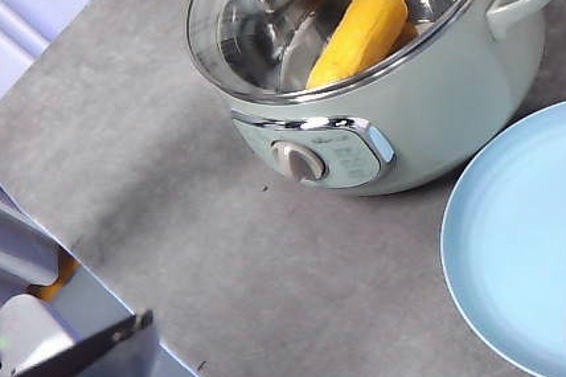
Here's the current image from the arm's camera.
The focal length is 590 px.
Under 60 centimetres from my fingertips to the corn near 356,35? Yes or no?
Yes.
